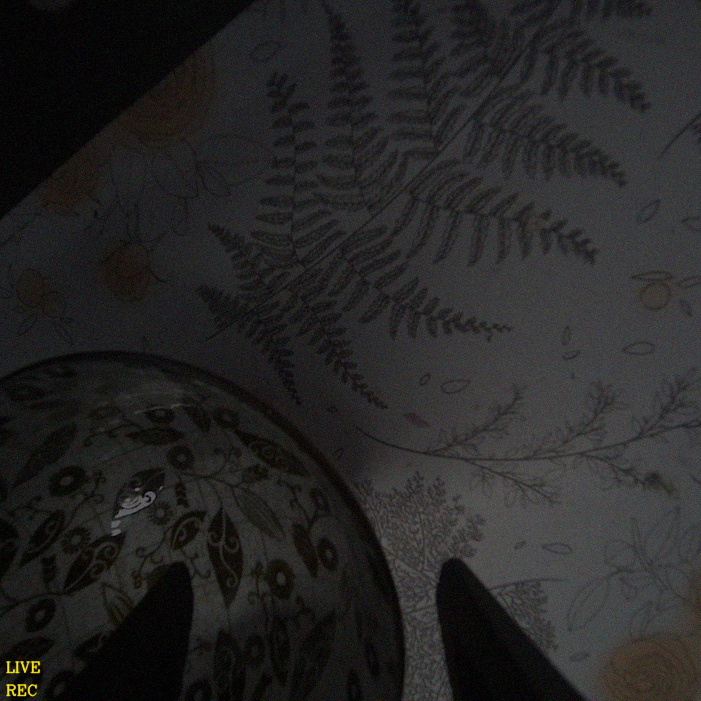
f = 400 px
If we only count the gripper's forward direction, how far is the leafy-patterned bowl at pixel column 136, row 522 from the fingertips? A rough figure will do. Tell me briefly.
It's 3 centimetres.

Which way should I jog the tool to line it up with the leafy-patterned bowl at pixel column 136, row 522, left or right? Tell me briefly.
Left for the leafy-patterned bowl at pixel column 136, row 522.

